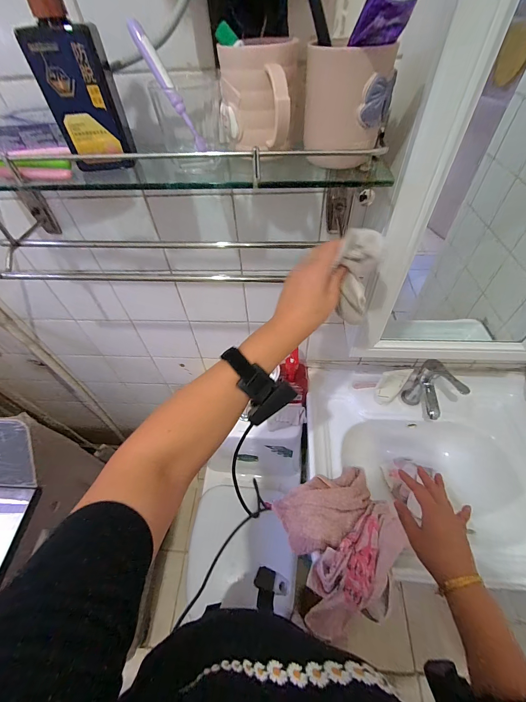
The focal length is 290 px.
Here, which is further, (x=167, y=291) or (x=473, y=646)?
(x=167, y=291)

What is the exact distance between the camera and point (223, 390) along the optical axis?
31.8 cm

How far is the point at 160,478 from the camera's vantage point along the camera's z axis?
0.947 ft

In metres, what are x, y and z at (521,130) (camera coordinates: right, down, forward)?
(0.799, -0.681, 0.884)

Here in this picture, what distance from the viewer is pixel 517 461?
0.742 meters

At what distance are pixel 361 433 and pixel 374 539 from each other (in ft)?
1.017

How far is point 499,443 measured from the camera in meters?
0.731

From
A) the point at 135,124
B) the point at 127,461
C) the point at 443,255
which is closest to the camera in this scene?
the point at 127,461

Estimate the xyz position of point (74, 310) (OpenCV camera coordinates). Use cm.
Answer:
(-48.8, -10.4, 73.9)

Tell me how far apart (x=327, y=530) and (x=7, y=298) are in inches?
37.17

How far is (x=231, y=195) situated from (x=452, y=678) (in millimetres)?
717

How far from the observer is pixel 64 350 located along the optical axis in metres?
0.923

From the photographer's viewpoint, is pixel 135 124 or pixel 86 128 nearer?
pixel 86 128

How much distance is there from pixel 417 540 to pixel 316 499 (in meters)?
0.274

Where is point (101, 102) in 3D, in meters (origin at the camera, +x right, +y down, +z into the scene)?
(-0.176, -0.270, 0.311)

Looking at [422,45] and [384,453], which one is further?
[384,453]

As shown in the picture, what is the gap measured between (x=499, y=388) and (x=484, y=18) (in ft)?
2.686

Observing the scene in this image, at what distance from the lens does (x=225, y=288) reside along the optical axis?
2.298 ft

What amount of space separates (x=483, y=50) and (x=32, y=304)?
94.7 centimetres

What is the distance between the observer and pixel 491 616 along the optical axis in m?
0.330

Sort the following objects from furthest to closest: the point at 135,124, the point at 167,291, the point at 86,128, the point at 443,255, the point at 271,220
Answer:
the point at 443,255
the point at 167,291
the point at 271,220
the point at 135,124
the point at 86,128

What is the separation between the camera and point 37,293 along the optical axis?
2.330 feet

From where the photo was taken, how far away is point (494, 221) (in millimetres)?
988
